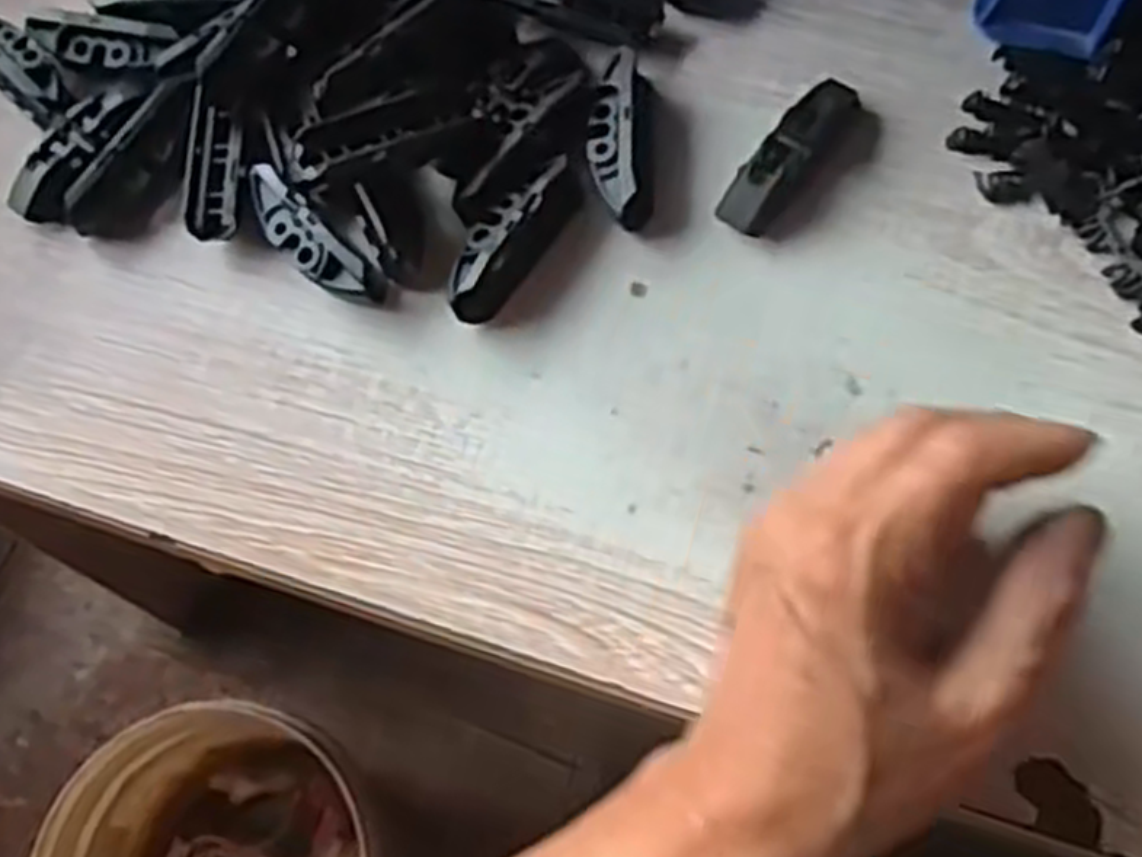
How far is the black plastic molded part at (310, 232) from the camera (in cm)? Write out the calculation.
Edges: (248, 169), (385, 300)
Real size ≈ 7.0 cm
Size in pixels = √((385 − 248)² + (300 − 169)²) = 190 px
Focal length ≈ 1160 px
Depth = focal length × real size / size in pixels = 1160 × 7.0 / 190 = 42.7 cm
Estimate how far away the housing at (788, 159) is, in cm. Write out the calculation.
Edges: (850, 86), (731, 232)
Real size ≈ 6.9 cm
Size in pixels = √((850 − 731)² + (232 − 86)²) = 188 px
Depth = focal length × real size / size in pixels = 1160 × 6.9 / 188 = 42.6 cm
